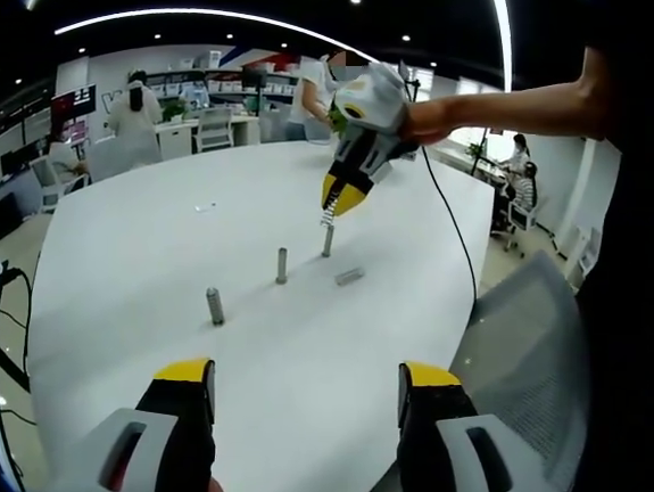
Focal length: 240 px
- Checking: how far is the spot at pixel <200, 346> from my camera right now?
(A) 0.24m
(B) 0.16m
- A
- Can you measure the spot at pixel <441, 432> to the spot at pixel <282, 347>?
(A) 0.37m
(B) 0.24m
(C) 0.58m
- B
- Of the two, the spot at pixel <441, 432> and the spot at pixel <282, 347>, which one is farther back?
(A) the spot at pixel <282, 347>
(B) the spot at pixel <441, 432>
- A
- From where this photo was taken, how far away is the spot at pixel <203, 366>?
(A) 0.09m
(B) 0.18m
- A
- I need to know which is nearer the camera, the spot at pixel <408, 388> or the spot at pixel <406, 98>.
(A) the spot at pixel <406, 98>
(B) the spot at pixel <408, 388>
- B
